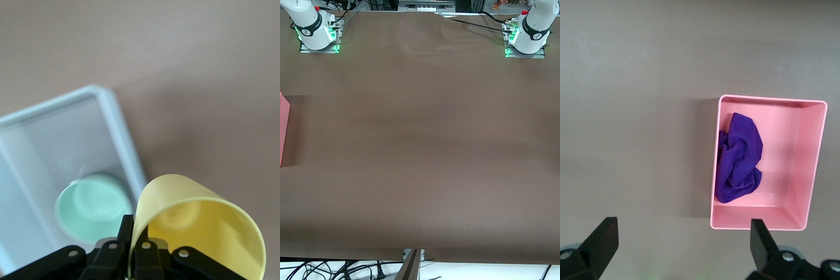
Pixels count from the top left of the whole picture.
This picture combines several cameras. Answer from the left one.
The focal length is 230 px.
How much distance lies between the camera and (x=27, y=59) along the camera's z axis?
344 mm

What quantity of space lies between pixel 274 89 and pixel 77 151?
326 mm

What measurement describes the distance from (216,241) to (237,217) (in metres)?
0.033

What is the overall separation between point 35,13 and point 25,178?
0.266 meters

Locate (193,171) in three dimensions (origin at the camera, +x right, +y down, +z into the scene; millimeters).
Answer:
(92, 54, 384)

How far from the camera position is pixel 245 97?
0.339 metres

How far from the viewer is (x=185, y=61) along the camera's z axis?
0.329 meters

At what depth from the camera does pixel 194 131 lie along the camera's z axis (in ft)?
1.184

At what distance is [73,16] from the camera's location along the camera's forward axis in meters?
0.321

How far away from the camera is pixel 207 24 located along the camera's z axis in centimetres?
31.2

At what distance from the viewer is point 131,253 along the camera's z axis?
129 mm

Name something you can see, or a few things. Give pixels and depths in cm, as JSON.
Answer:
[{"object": "cup", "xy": [205, 225], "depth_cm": 19.4}, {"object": "mint-green bowl", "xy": [90, 207], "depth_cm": 40.2}]

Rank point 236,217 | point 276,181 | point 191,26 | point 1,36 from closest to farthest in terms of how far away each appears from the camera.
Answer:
point 236,217, point 191,26, point 1,36, point 276,181

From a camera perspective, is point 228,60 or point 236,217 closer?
point 236,217

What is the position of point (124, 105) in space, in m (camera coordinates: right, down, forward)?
(-0.024, -0.054, 0.356)

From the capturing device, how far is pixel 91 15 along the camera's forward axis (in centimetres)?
31.9

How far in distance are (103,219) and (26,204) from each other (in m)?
0.144

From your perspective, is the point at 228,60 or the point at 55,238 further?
the point at 55,238
